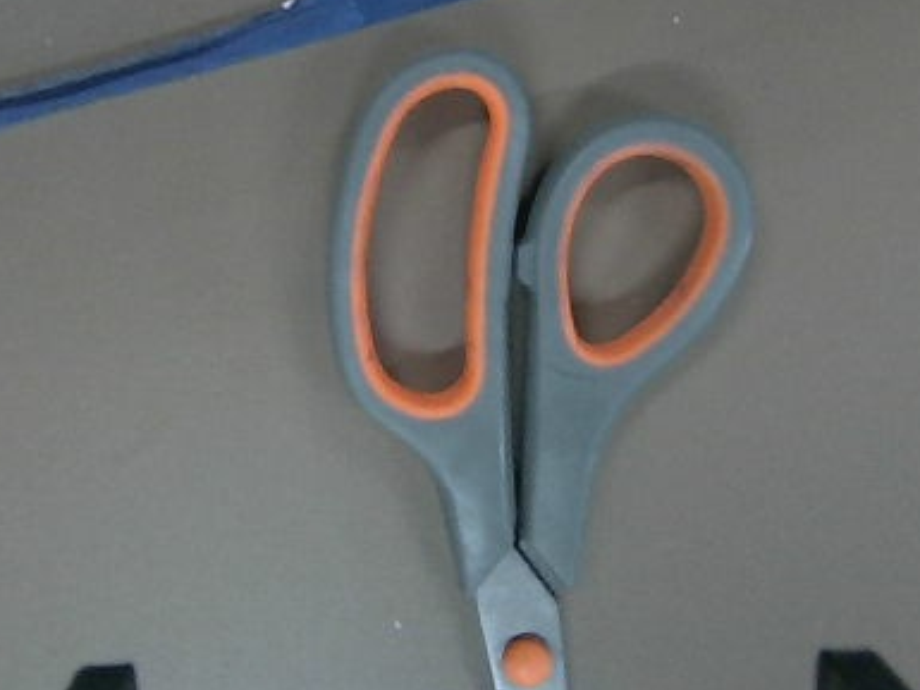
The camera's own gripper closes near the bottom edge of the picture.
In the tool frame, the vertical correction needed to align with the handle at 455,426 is 2.6 centimetres up.
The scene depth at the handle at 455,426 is 20.5 centimetres.
